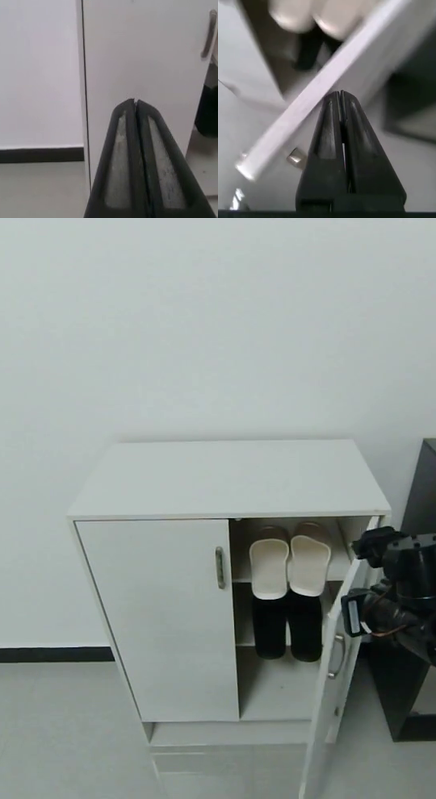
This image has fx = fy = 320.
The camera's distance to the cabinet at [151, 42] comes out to 24.1 inches.
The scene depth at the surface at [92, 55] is 24.3 inches.
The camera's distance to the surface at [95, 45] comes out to 23.8 inches.
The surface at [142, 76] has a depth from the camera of 26.0 inches.
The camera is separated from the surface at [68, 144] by 46.4 inches.
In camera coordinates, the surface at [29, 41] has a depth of 35.8 inches.
